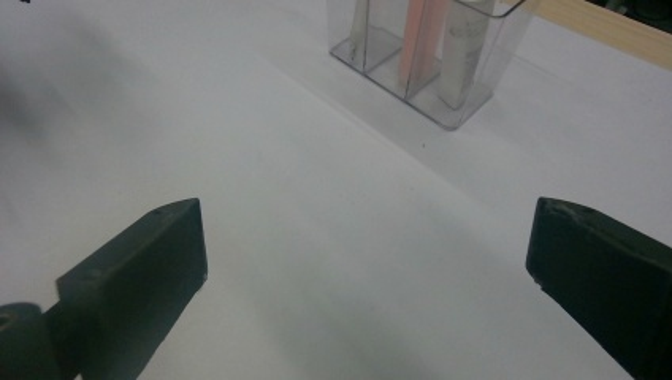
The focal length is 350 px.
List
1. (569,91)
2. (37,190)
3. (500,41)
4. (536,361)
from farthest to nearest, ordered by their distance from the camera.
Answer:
1. (569,91)
2. (37,190)
3. (500,41)
4. (536,361)

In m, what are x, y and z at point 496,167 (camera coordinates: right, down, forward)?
(0.107, -0.015, 0.225)

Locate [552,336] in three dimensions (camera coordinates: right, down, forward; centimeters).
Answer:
(10.9, 7.3, 17.1)

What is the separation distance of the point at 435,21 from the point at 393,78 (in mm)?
59

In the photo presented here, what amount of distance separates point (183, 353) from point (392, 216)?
133 mm

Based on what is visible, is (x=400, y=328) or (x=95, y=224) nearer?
(x=400, y=328)

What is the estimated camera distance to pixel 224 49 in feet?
0.958

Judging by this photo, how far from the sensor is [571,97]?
25.8 centimetres

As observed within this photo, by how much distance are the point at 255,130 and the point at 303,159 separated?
0.143ft

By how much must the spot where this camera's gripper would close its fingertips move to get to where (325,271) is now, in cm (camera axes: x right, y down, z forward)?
(-1.4, 3.6, 7.7)

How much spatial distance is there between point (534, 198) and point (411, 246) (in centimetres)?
8.7

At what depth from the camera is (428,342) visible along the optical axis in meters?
0.170

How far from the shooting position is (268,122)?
24.9 cm

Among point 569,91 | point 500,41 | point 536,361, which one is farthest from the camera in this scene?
point 569,91

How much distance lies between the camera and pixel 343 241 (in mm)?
198

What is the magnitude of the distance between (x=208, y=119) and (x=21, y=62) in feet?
0.584

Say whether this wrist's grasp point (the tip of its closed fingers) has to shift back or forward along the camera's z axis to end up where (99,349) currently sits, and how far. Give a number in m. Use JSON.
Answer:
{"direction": "back", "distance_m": 0.055}

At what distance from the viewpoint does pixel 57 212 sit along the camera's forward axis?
20.9cm

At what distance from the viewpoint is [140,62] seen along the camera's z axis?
0.933 feet

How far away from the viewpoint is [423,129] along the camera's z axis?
24.3 centimetres

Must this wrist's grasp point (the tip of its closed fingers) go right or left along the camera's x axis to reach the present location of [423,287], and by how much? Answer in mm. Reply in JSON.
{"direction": "right", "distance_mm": 39}

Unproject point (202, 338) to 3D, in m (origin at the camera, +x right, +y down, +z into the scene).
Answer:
(-0.066, 0.074, 0.172)

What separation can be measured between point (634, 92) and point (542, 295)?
193 mm

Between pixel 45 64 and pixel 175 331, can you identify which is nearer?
pixel 175 331

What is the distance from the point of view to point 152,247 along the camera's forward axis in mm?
70

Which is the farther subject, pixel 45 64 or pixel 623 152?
pixel 45 64

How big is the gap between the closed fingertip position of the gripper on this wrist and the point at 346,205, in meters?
0.099
